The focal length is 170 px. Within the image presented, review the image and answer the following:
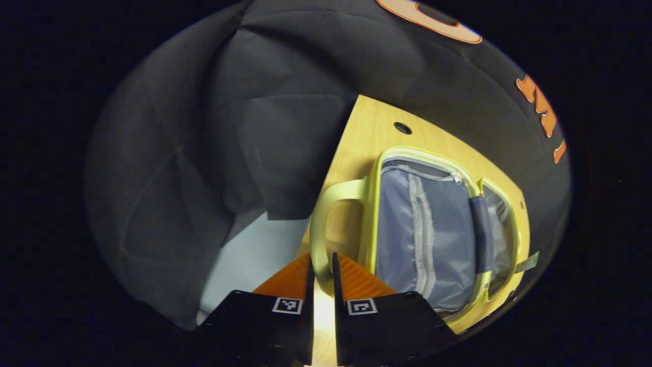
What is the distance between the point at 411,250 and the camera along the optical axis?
0.182m

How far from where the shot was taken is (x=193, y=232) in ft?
1.504

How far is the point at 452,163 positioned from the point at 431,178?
0.207 ft

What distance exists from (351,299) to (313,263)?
6.2cm

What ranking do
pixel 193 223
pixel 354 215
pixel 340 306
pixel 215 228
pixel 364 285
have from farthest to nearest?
1. pixel 215 228
2. pixel 193 223
3. pixel 354 215
4. pixel 364 285
5. pixel 340 306

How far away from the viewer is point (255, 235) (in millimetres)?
896

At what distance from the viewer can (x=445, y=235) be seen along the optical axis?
190 millimetres

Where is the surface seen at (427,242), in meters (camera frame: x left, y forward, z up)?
(-0.144, 0.184, -0.088)

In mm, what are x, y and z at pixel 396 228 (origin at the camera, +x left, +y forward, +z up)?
(-93, 193, -62)

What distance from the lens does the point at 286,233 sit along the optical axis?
0.922 m

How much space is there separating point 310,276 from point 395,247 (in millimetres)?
123

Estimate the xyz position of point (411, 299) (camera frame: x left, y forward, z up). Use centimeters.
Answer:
(-4.9, 6.1, -7.2)

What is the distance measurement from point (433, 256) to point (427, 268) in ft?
0.076

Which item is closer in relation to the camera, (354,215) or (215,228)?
(354,215)

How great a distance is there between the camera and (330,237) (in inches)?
7.13

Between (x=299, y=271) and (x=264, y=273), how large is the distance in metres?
0.888

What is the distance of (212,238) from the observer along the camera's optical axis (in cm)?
62.8

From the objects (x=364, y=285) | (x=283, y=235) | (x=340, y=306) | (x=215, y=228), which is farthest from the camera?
(x=283, y=235)

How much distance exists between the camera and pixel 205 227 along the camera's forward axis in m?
0.535

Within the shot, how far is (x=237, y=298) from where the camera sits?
0.059 meters

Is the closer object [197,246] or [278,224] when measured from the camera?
[197,246]

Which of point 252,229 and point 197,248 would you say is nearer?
point 197,248

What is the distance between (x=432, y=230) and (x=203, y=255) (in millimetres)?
912
